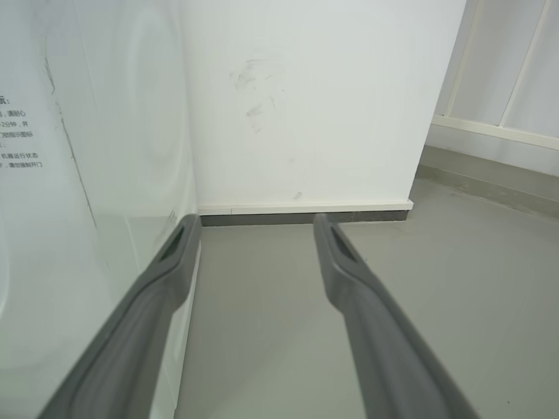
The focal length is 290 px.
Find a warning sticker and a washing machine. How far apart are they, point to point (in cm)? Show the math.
Warning sticker: at (6, 137), depth ≈ 17.7 cm
Washing machine: at (40, 226), depth ≈ 21.2 cm
Offset across the image ≈ 5.8 cm
Depth offset = 21.2 − 17.7 = 3.5 cm
Distance = √(offset across the image² + depth offset²) = √(5.8² + 3.5²) = 6.8 cm
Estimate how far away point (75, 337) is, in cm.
28.3
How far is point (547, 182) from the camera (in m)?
1.122
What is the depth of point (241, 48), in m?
0.713
